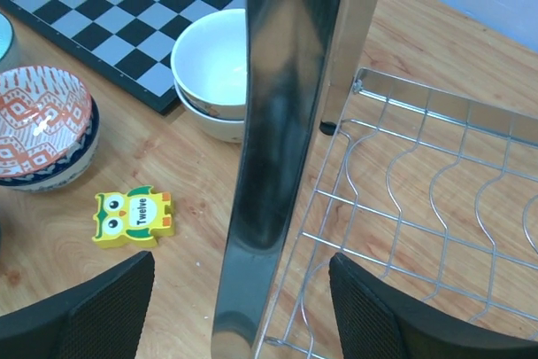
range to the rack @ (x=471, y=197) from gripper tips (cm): 31.2
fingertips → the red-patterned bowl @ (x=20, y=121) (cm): 32.5
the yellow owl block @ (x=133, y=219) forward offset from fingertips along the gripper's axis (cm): 13.0
